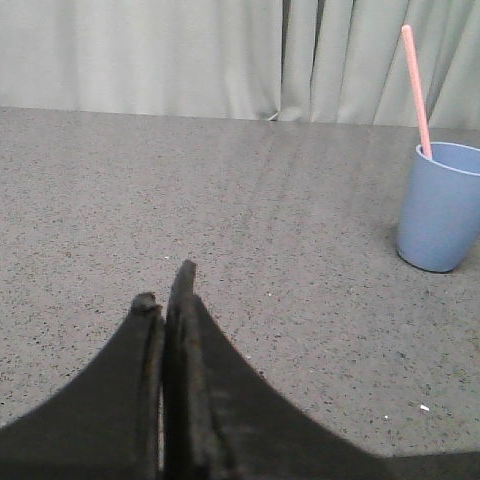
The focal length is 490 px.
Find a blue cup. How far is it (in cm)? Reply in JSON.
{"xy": [446, 210], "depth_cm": 42.3}
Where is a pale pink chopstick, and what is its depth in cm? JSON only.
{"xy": [406, 32], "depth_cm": 43.8}
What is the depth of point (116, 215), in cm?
51.3
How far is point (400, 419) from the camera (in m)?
0.31
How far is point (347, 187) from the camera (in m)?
0.63
